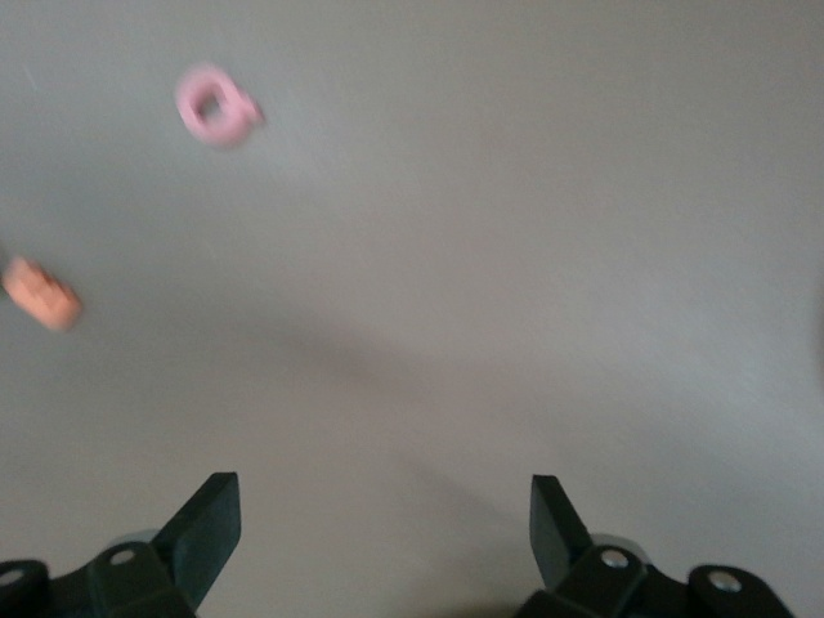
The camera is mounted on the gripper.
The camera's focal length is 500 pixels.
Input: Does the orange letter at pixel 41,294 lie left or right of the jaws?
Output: Left!
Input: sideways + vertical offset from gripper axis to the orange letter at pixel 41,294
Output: Shift 18.9 centimeters to the left and 6.4 centimeters up.
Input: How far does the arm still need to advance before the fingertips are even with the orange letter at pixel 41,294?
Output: 10.5 centimeters or so.
